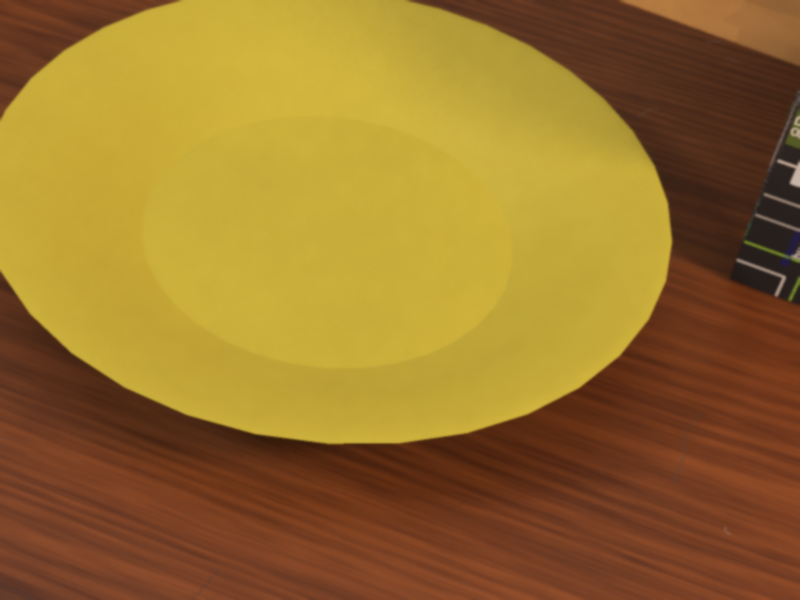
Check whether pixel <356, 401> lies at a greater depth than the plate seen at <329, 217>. no
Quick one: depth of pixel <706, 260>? 35.9 cm
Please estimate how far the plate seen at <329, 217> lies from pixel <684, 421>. 10.5 cm
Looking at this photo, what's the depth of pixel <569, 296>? 32.4 cm
